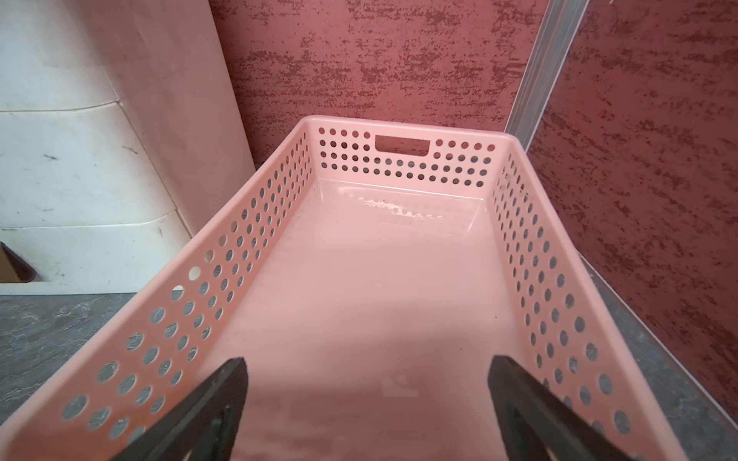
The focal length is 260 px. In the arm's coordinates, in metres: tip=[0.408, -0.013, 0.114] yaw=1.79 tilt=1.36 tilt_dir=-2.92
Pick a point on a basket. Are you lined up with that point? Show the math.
Basket: at (375, 267)
Going straight down, the gripper lands at: (368, 454)
Gap right in the picture ≈ 0.008 m
Gap up in the picture ≈ 0.140 m
Picture right, in the arm's axes = (cos(yaw), sin(yaw)) = (cos(1.79), sin(1.79)) = (-0.217, 0.976)
Picture up, in the arm's axes = (-sin(yaw), cos(yaw)) = (-0.976, -0.217)
Move = gap right × picture right + gap up × picture up = 0.008 × (-0.217, 0.976) + 0.140 × (-0.976, -0.217) = (-0.138, -0.023) m
Goal = tip + move = (0.408, -0.013) + (-0.138, -0.023) = (0.270, -0.036) m
Distance to move = √((-0.138)² + (-0.023)²) = 0.140 m
Lined up (within 0.02 m)? 0.140 ≥ 0.02, so no
